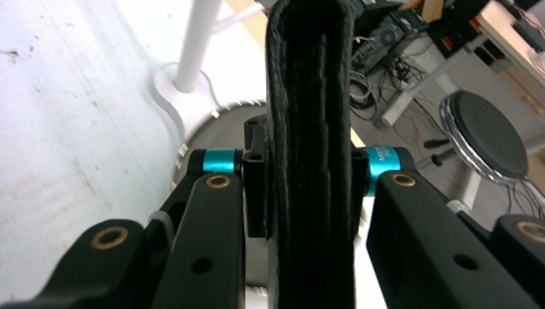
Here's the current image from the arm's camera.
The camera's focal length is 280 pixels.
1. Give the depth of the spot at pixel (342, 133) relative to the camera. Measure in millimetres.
72 mm
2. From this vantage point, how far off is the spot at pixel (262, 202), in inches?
3.5 in
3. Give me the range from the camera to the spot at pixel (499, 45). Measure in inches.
38.5 in
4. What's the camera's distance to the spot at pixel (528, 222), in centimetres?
6.3 cm
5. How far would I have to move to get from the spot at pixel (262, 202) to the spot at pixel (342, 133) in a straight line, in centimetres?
3.4 cm
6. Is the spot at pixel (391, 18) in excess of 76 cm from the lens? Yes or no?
Yes
